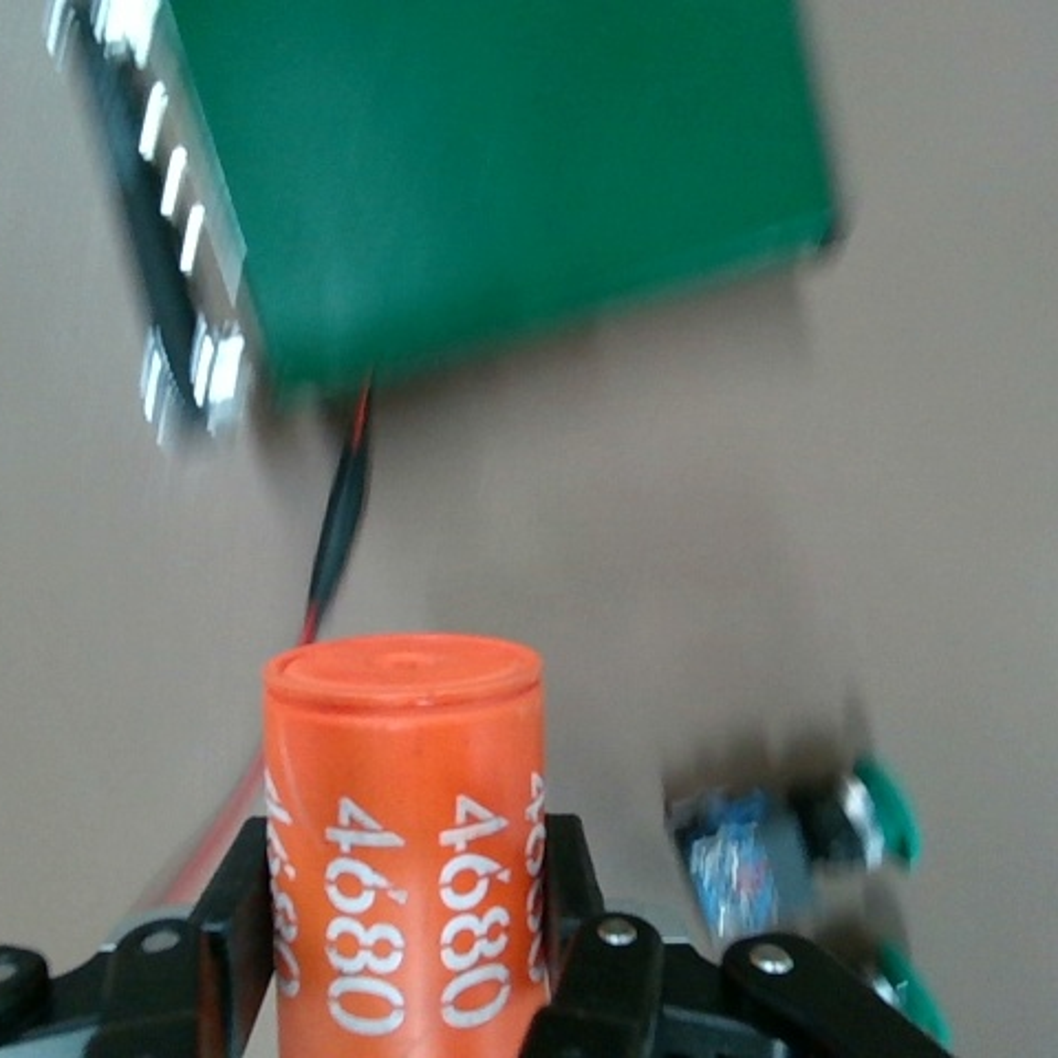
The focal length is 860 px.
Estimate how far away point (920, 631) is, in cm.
30.8
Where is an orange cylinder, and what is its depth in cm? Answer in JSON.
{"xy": [404, 739], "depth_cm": 12.0}
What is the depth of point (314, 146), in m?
0.20
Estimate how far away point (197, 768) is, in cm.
28.9
